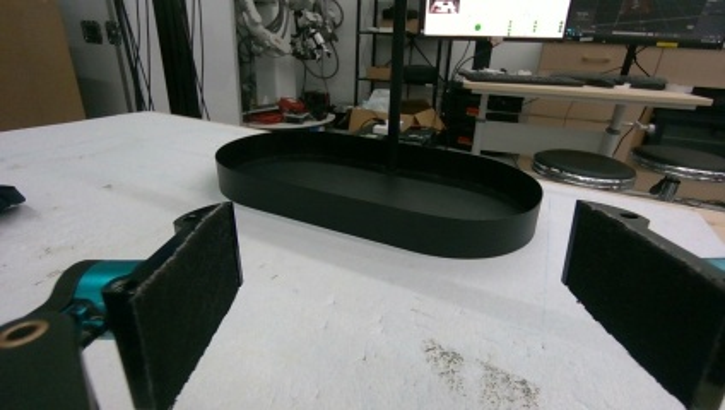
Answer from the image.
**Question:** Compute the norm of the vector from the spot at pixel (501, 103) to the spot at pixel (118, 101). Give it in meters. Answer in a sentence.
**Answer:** I'd say 2.33m.

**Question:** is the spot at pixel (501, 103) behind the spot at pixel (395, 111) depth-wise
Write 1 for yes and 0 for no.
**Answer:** 1

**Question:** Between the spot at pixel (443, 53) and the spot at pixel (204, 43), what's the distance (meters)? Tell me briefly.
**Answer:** About 1.82m apart.

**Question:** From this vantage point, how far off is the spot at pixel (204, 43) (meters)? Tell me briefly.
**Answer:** Looks like 2.15m.

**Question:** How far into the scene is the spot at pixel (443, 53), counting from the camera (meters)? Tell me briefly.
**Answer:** 3.01m, roughly.

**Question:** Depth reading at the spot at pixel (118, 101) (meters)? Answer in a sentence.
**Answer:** The spot at pixel (118, 101) sits about 2.08m away.

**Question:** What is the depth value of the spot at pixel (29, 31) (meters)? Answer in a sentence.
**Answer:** I'd say 1.49m.

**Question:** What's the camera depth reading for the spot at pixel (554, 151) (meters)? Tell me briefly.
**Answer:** 1.35m, roughly.

